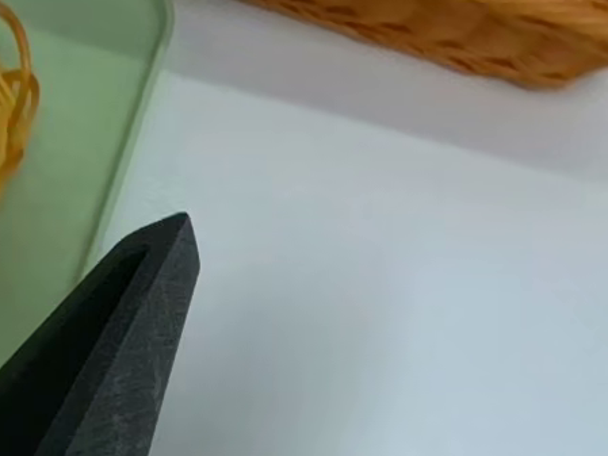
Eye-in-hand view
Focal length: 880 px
From the camera's viewpoint, the closer of the point at (429, 100) and the point at (362, 453) is the point at (362, 453).
The point at (435, 64) has a depth from the camera of 39.5 centimeters.
Measured point to point, the point at (429, 100) and the point at (362, 453) are 15.9 centimeters apart.
Seen from the camera, of the point at (402, 351) and the point at (260, 42) the further one is the point at (260, 42).
The distance from the camera to the point at (390, 257) comes out to 34.9 centimeters.
The point at (402, 43) is at a depth of 38.7 centimeters.
